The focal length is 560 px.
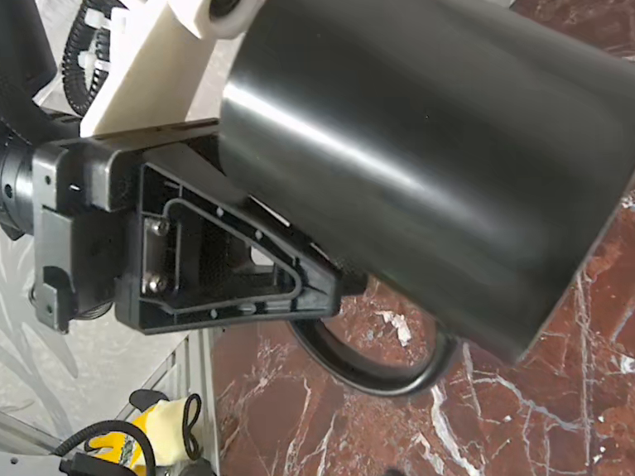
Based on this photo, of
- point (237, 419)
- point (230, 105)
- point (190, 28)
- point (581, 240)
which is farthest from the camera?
point (237, 419)

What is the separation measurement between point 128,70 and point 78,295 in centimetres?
7.7

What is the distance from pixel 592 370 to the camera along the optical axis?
356 millimetres

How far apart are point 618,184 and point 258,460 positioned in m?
0.500

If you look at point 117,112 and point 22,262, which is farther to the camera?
point 22,262

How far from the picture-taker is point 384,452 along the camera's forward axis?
0.443 meters

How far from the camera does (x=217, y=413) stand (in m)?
0.642

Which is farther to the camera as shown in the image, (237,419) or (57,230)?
(237,419)

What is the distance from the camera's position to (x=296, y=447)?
51.9 cm

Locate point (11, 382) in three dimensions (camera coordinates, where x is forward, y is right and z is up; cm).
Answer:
(77.1, -42.5, -18.3)

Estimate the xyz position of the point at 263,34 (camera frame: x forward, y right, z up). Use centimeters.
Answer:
(12.6, -1.3, 4.5)

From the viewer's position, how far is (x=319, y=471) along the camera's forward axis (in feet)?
1.582

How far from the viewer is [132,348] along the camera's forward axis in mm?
790

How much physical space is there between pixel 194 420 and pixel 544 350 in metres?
0.398

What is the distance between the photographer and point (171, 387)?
2.463ft

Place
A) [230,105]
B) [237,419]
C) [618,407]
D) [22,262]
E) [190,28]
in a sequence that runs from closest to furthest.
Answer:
[230,105]
[190,28]
[618,407]
[237,419]
[22,262]

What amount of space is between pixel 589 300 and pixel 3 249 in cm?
64.1

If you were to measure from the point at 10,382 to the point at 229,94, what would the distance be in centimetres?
78.9

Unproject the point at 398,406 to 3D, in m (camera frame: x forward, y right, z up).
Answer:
(0.454, 0.060, -0.120)

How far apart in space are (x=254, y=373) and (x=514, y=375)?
0.312 meters

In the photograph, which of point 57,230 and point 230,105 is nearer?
point 230,105

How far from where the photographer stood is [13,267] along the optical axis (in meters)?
0.693

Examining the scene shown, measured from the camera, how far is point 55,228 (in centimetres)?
18.7
